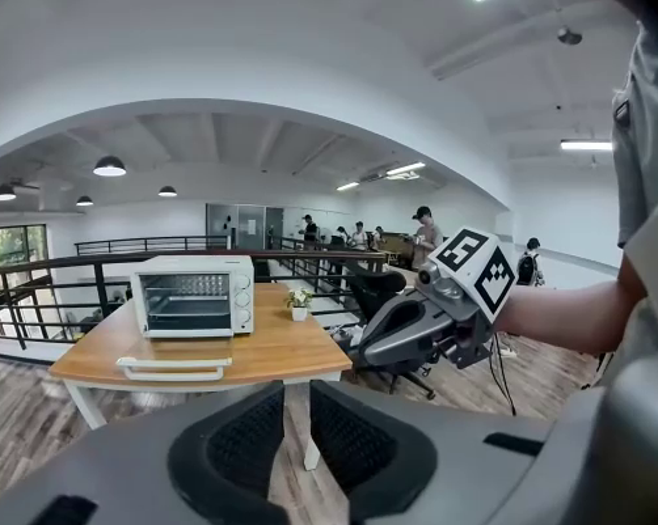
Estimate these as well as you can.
Work out which of the handle at (174,365) and the oven at (192,296) is closer to the camera.
Answer:
The handle.
Report the depth value at the surface at (294,208). (in inches)
Answer:
233in.
Tell me the distance from the camera to the surface at (130,207). (in inches)
Answer:
158in.
how about the surface at (260,181), is it farther than 500in from the camera
(Y/N)
Answer:
N.
Which is nearer in depth, the surface at (414,411) or the surface at (292,453)?
Answer:
The surface at (414,411).
Quick one: the surface at (203,125) nearer the lens than the surface at (397,415)? (Y/N)
Answer:
N.
Let me check the distance from the handle at (174,365) to the oven at (192,296). (in inches)
Answer:
18in.
